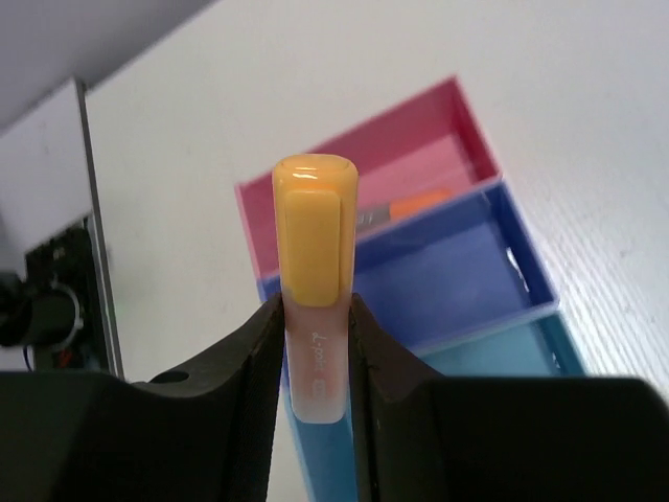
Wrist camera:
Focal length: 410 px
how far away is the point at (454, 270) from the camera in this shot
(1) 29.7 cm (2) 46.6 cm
1
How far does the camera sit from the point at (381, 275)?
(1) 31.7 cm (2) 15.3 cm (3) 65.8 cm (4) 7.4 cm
1
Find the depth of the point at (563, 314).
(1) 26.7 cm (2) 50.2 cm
1
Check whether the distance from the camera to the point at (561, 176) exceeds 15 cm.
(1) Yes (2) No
1
